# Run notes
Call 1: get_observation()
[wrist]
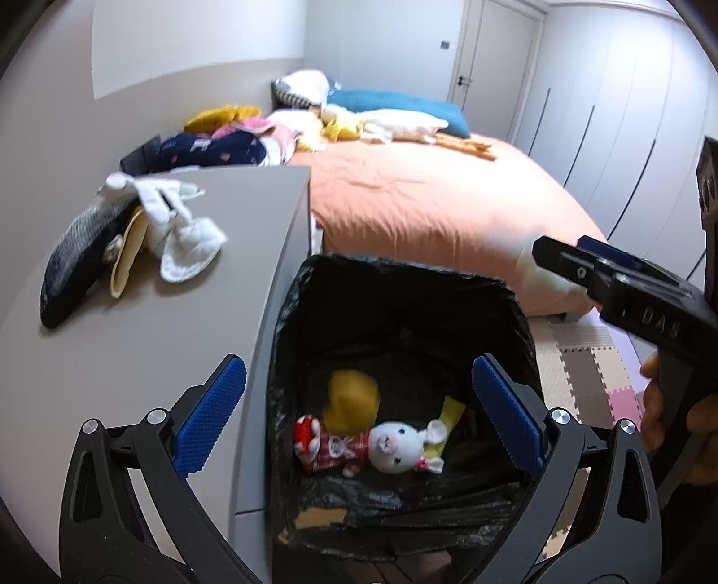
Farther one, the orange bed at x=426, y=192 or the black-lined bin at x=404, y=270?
the orange bed
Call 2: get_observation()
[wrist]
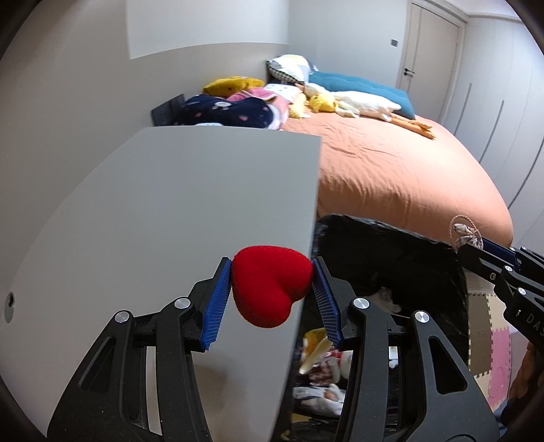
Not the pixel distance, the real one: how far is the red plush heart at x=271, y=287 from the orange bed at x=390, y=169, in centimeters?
99.0 centimetres
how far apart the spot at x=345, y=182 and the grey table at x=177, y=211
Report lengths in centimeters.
70.9 centimetres
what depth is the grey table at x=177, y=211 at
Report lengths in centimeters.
26.3 centimetres
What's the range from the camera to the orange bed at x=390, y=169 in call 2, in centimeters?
87.4 centimetres
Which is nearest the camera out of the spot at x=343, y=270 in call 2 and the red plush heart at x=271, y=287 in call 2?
the red plush heart at x=271, y=287 in call 2
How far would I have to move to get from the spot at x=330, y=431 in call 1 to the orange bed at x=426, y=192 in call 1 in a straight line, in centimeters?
92.8 centimetres
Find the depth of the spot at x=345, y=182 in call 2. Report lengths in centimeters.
81.7 centimetres
